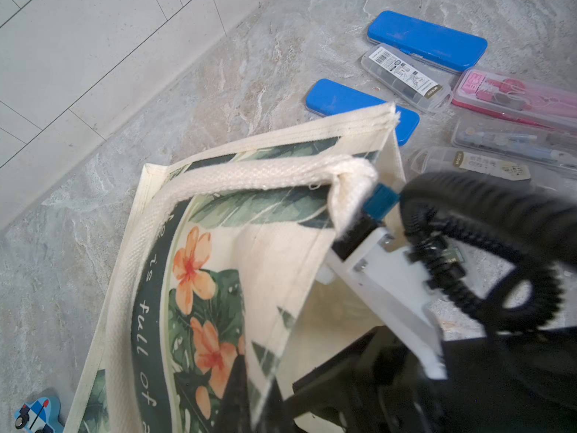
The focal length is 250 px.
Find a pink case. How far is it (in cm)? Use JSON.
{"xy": [493, 93], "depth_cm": 31.9}
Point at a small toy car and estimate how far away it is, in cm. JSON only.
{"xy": [37, 415], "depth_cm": 33.7}
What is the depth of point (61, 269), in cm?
42.7
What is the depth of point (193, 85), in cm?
48.1
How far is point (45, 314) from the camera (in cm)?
40.7
